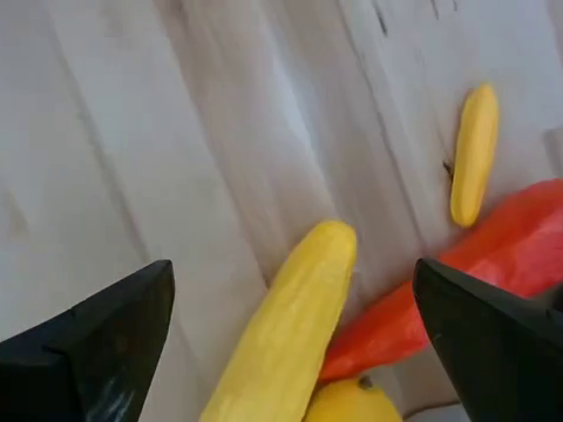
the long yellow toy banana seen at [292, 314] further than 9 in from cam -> no
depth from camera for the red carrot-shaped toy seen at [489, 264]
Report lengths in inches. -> I'd estimate 6.5 in.
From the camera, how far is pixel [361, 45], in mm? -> It's 176 mm away.
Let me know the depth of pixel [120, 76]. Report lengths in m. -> It's 0.160 m away.
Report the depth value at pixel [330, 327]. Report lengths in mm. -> Pixel [330, 327] sits about 154 mm away.
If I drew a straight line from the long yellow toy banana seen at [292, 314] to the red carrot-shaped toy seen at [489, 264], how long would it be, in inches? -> The distance is about 3.4 in.
